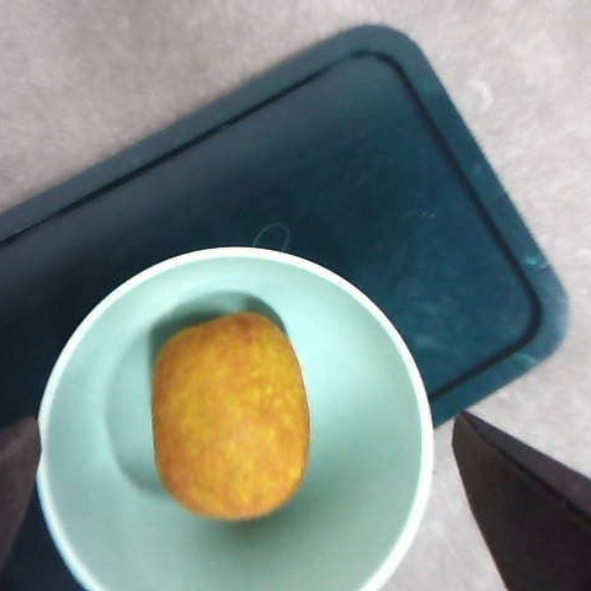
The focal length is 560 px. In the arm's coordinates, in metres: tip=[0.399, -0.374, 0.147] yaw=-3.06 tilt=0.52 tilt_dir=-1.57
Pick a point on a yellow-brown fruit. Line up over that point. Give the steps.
Yellow-brown fruit: at (229, 413)
Where the gripper would land: (244, 415)
Offset right in the image: about -0.006 m
Offset up in the image: about 0.000 m
Image right, in the arm's axes = (cos(yaw), sin(yaw)) = (cos(-3.06), sin(-3.06)) = (-0.997, -0.082)
Image up, in the arm's axes = (-sin(yaw), cos(yaw)) = (0.082, -0.997)
Move = offset right * image right + offset up * image up = -0.006 * (-0.997, -0.082) + 0.000 * (0.082, -0.997) = (0.006, 0.000) m
New position = tip + move = (0.399, -0.374) + (0.006, 0.000) = (0.405, -0.374) m
Length of the move = sqrt(0.006^2 + 0.000^2) = 0.006 m
Lined up before the move (within 0.02 m)? 0.006 < 0.02, so yes
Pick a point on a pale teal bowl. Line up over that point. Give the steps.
Pale teal bowl: at (378, 405)
Where the gripper would land: (244, 415)
Offset right in the image: about 0.046 m
Offset up in the image: about 0.002 m
Image right, in the arm's axes = (cos(yaw), sin(yaw)) = (cos(-3.06), sin(-3.06)) = (-0.997, -0.082)
Image up, in the arm's axes = (-sin(yaw), cos(yaw)) = (0.082, -0.997)
Move = offset right * image right + offset up * image up = 0.046 * (-0.997, -0.082) + 0.002 * (0.082, -0.997) = (-0.046, -0.006) m
New position = tip + move = (0.399, -0.374) + (-0.046, -0.006) = (0.353, -0.380) m
Length of the move = sqrt((-0.046)^2 + (-0.006)^2) = 0.046 m
Lined up before the move (within 0.02 m)? 0.046 >= 0.02, so no
